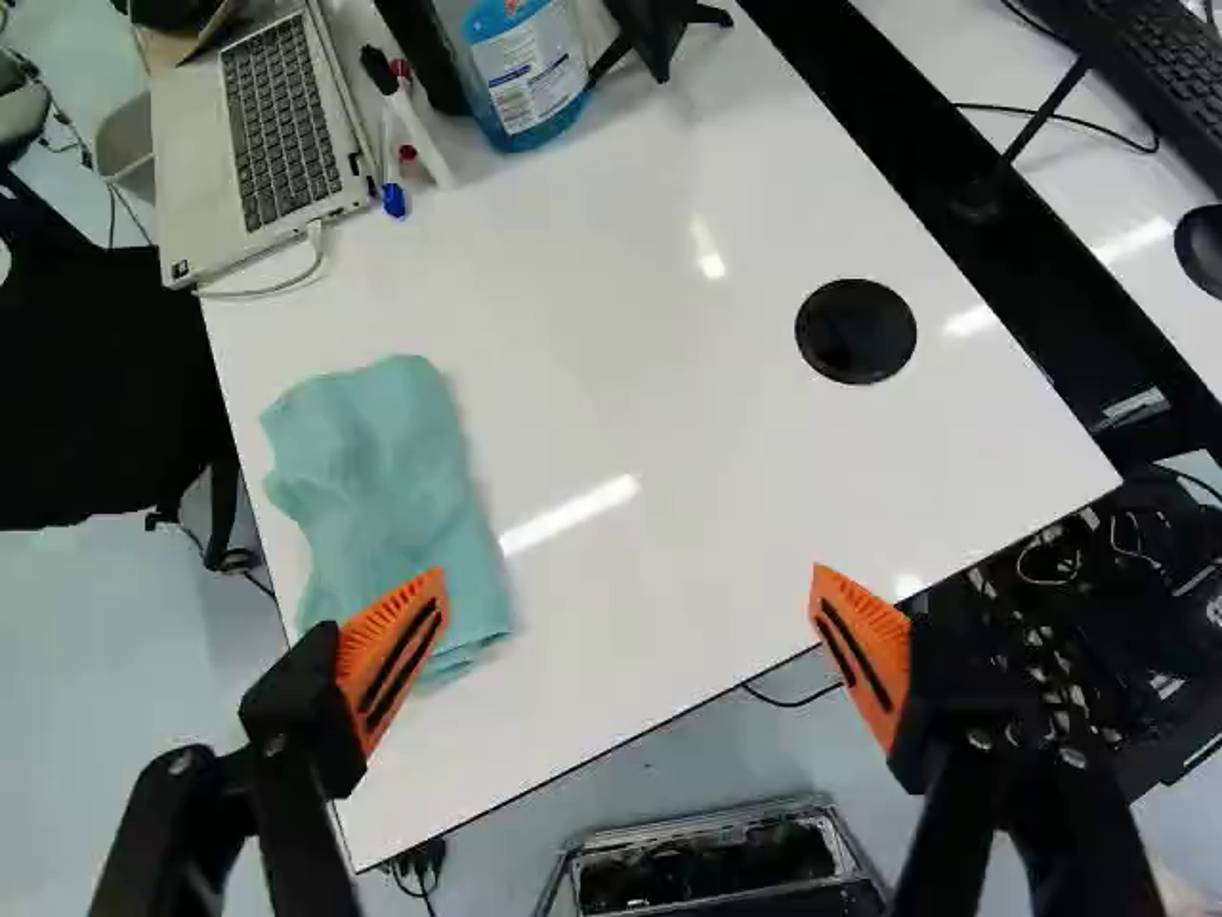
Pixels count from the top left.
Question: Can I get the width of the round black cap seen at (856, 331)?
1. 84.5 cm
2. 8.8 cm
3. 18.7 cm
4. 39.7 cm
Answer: 2

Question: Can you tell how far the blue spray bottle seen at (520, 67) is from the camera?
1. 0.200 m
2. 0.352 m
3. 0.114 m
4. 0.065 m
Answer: 2

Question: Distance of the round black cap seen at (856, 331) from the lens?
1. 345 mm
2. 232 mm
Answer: 1

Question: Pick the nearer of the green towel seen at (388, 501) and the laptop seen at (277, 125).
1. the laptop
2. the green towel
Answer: 2

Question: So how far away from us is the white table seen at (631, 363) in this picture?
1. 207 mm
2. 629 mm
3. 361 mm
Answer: 3

